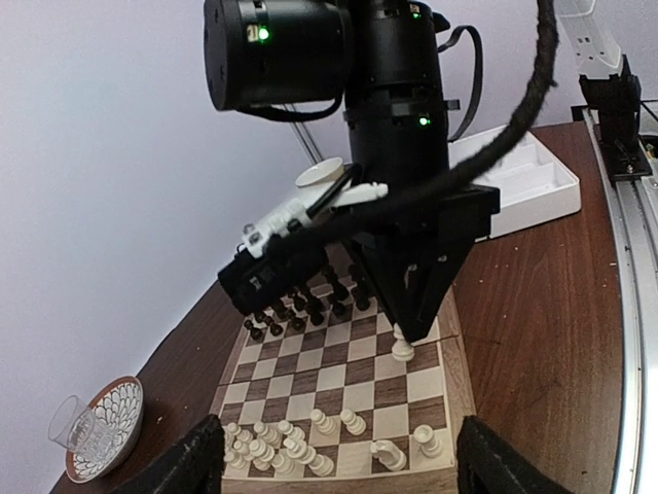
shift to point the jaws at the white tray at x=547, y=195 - right by 245 millimetres; up by 7 millimetres
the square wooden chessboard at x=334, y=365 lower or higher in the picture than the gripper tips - higher
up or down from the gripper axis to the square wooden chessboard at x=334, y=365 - down
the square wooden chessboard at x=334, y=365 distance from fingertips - 249 millimetres
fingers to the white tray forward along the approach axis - 297 millimetres
